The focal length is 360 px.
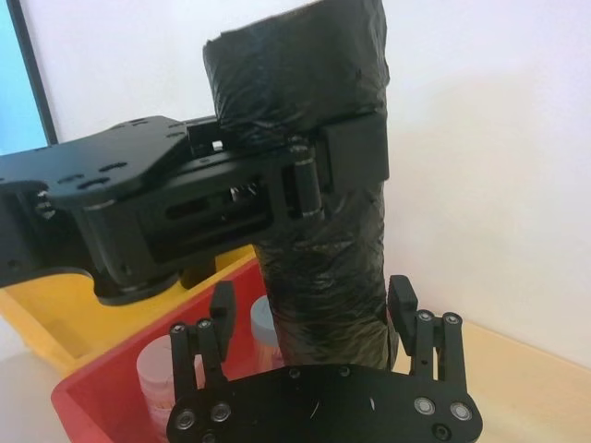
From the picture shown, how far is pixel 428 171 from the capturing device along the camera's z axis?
0.300 meters

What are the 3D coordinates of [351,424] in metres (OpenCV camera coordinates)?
(0.013, 0.049, 0.087)

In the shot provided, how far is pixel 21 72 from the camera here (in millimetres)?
763

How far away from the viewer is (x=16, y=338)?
0.394 m

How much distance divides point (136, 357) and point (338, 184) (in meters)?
0.279

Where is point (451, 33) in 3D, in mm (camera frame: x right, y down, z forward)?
(108, -132, 252)

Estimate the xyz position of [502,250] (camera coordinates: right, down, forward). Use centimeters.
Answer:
(16.2, 2.3, 28.4)

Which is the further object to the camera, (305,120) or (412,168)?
(412,168)

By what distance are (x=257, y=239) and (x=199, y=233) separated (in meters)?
0.015

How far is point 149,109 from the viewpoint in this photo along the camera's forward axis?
0.517 metres

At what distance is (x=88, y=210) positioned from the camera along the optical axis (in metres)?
0.075

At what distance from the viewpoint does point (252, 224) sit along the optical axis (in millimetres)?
96

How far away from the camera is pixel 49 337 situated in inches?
12.18

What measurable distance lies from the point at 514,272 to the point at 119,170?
0.297 meters

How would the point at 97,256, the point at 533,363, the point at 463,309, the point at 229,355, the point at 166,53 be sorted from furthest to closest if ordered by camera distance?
the point at 166,53 > the point at 229,355 > the point at 463,309 > the point at 533,363 > the point at 97,256

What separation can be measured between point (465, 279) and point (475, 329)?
4.4 cm

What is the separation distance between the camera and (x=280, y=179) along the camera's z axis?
0.094 m

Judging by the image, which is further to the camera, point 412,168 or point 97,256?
point 412,168

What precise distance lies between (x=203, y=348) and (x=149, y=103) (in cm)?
47.8

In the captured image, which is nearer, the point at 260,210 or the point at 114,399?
the point at 260,210

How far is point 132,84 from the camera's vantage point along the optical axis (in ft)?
1.721

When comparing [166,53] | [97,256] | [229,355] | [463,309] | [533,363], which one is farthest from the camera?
[166,53]

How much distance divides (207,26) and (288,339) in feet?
1.237
